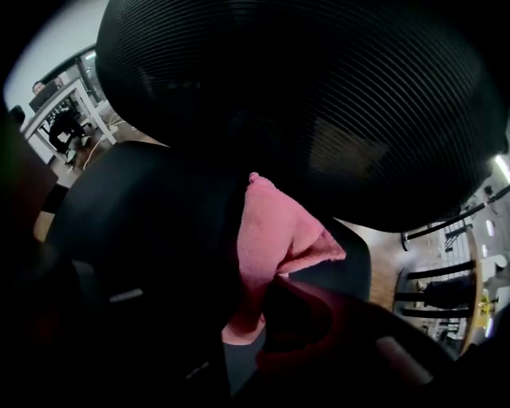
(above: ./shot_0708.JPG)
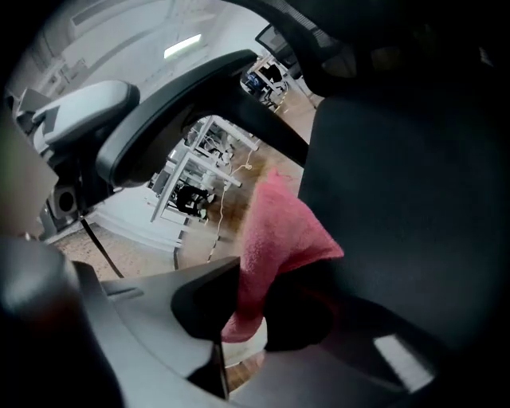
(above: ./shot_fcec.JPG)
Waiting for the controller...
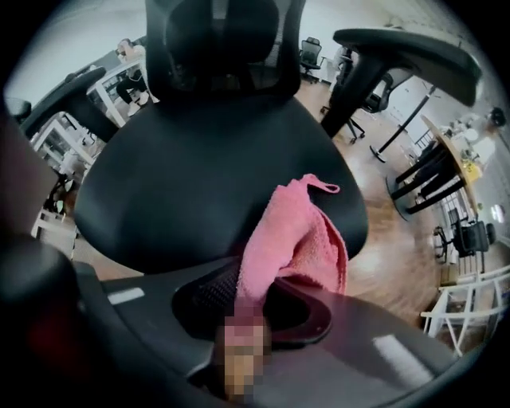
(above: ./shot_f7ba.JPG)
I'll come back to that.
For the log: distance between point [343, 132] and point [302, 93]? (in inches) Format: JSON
{"answer_in": 44.0}
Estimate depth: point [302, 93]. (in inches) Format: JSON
{"answer_in": 60.4}
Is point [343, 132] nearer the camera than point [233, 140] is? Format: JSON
{"answer": false}
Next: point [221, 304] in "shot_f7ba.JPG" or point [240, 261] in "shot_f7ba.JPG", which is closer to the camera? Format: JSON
{"answer": "point [221, 304] in \"shot_f7ba.JPG\""}
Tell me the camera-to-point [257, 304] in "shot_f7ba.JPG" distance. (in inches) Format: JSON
{"answer_in": 3.0}
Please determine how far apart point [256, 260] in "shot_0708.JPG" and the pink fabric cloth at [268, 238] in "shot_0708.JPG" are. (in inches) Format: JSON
{"answer_in": 0.8}
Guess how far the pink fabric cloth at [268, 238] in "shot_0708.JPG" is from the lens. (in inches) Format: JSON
{"answer_in": 3.5}
